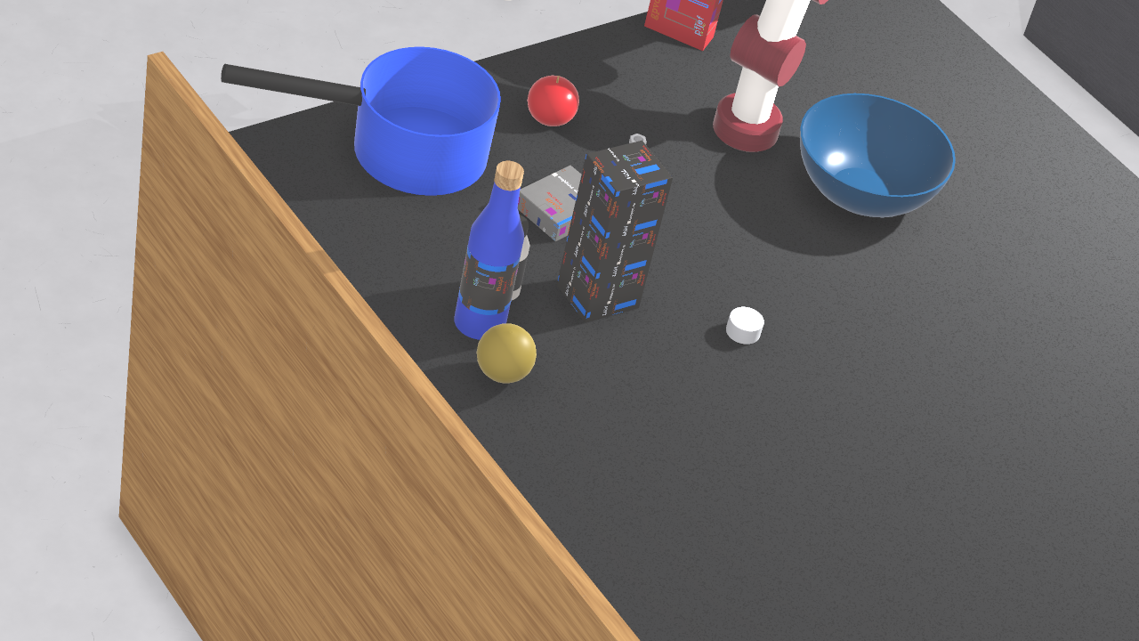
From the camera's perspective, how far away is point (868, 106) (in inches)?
122.44

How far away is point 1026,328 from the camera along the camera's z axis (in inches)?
116.15

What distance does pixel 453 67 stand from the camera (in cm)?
300.4

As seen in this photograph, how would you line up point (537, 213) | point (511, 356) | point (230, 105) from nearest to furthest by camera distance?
point (511, 356) → point (537, 213) → point (230, 105)

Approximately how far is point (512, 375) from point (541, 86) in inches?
19.36

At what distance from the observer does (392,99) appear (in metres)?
3.03

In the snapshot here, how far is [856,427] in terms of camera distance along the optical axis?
2777mm

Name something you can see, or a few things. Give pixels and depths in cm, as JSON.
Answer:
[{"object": "pot", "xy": [411, 104], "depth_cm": 304.6}, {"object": "box", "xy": [613, 231], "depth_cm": 273.2}]

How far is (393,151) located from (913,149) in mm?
680

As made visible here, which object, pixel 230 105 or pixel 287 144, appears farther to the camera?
pixel 230 105

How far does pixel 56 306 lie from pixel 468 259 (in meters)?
1.13

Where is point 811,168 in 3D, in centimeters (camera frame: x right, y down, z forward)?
(29.9, -18.7, 300.0)

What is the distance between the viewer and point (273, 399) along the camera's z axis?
2.81 m

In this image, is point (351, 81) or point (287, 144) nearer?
point (287, 144)

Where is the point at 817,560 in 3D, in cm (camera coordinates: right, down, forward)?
(26.7, 25.8, 262.0)

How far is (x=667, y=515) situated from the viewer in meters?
2.63

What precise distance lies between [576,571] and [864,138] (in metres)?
0.97

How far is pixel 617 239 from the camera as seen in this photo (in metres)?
2.75
